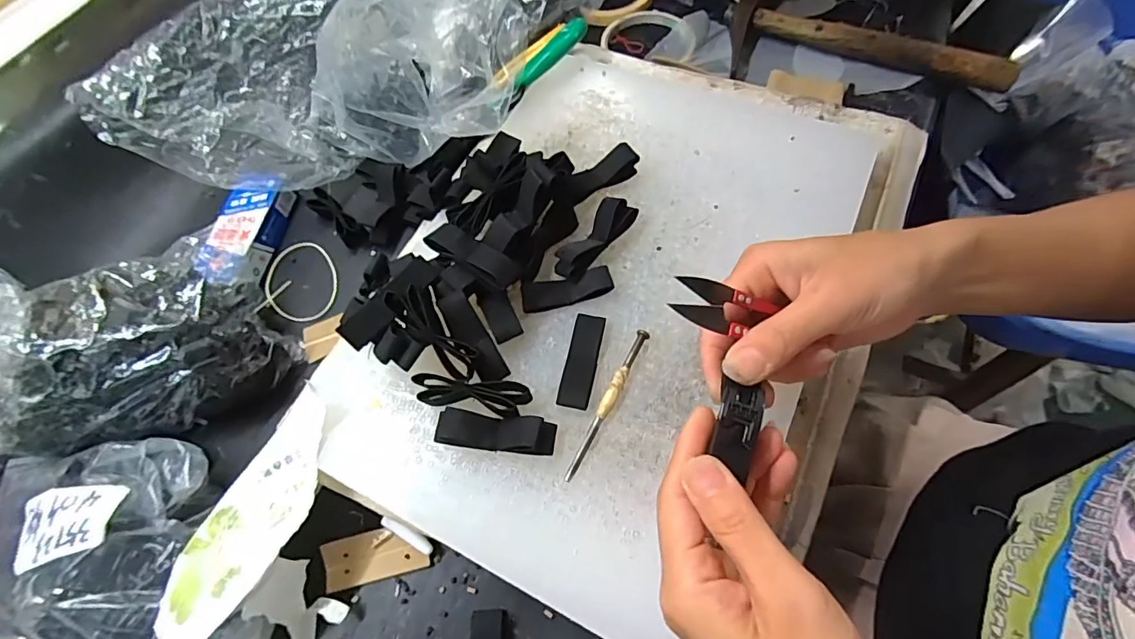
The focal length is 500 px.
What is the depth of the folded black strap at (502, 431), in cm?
27.3
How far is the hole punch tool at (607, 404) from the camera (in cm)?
28.1
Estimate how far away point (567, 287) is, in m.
0.307
